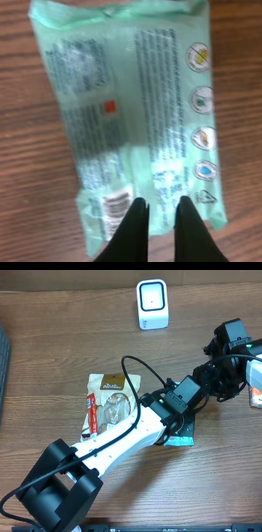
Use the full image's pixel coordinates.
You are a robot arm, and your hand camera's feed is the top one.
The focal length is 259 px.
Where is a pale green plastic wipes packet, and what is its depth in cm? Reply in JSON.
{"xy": [134, 102], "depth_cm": 11.4}
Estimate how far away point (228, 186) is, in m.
0.159
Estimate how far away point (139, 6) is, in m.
0.108
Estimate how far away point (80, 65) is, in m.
0.108
